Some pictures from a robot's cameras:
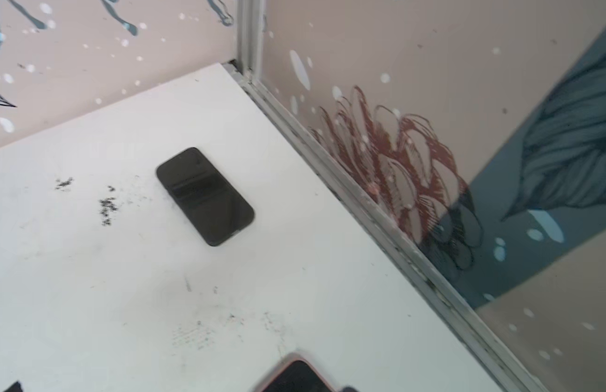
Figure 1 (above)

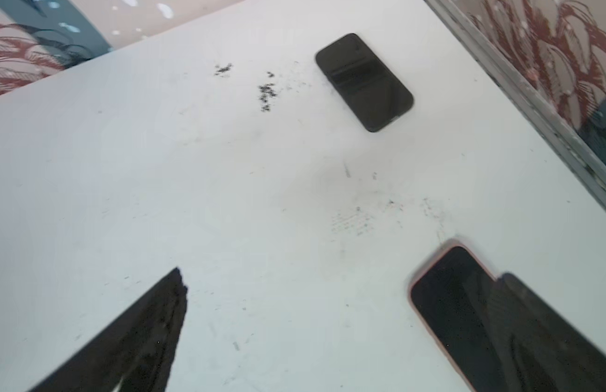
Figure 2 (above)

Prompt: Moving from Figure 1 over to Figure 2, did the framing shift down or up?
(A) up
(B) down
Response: B

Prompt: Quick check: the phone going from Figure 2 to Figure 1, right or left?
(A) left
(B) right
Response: A

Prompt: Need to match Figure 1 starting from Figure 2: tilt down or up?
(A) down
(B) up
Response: B

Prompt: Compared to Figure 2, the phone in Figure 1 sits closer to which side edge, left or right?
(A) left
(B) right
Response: A

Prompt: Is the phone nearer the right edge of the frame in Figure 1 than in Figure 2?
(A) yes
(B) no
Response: B

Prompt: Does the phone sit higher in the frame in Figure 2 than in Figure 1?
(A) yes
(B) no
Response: A

